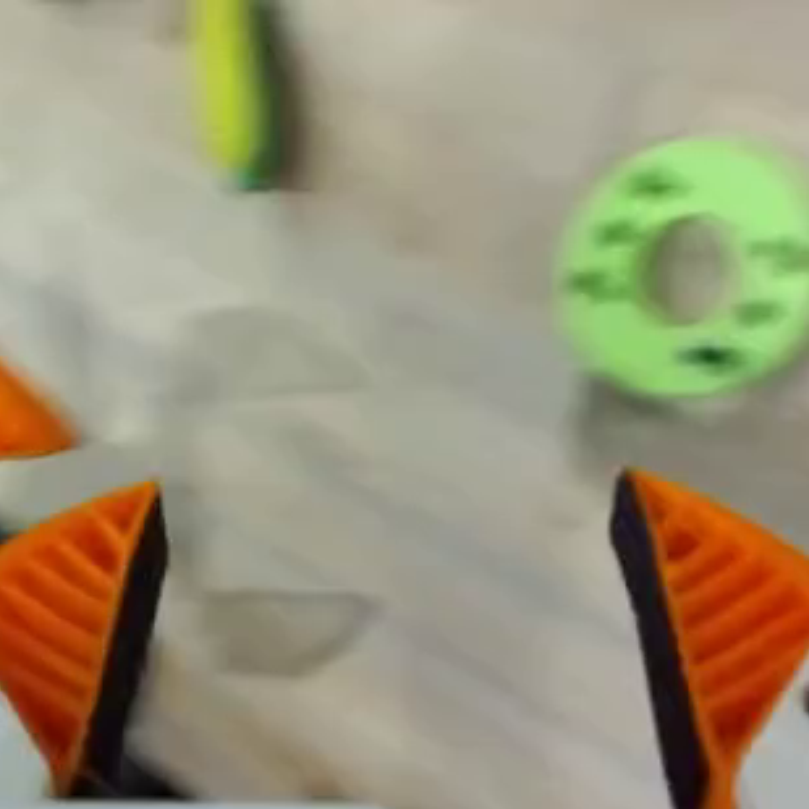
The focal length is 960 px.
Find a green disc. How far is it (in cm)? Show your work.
Location: (729, 184)
Opposite edges: (700, 140), (700, 394)
Size in the image = 394 - 140 = 254 px
Physical size ≈ 8.6 cm
Depth = focal length × physical size / size in the image = 960 × 8.6 / 254 = 32.5 cm
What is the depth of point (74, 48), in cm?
48.5
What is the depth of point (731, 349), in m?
0.328
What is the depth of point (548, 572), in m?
0.397
